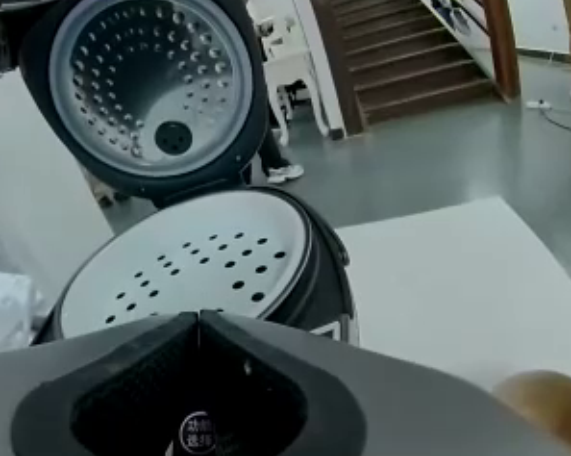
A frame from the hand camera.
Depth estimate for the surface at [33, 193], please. Estimated at 0.597 metres.
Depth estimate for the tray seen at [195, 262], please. Estimated at 0.304 metres.
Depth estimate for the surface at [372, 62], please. Estimated at 2.574 metres.
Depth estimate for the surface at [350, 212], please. Estimated at 1.573 metres.
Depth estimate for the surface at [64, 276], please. Estimated at 0.709 metres.
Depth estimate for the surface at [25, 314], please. Estimated at 0.740 metres.
